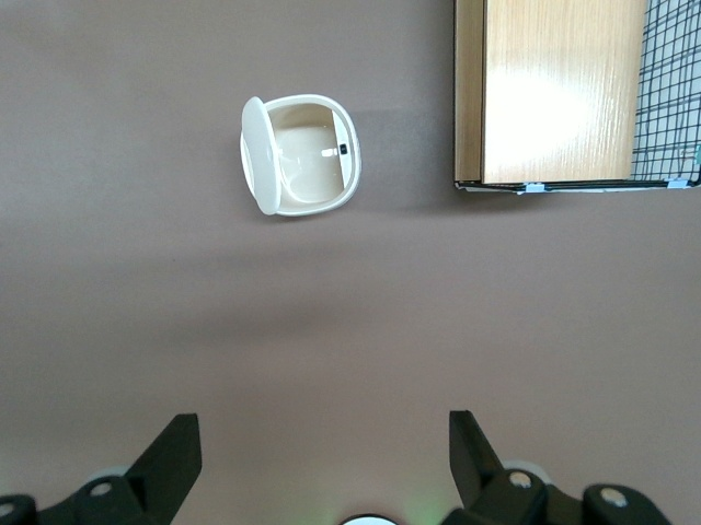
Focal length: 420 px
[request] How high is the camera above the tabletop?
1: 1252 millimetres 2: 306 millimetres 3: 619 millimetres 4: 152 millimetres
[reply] 3
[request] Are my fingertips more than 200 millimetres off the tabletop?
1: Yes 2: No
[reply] 1
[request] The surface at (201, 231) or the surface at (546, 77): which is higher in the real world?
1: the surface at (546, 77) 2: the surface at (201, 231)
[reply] 1
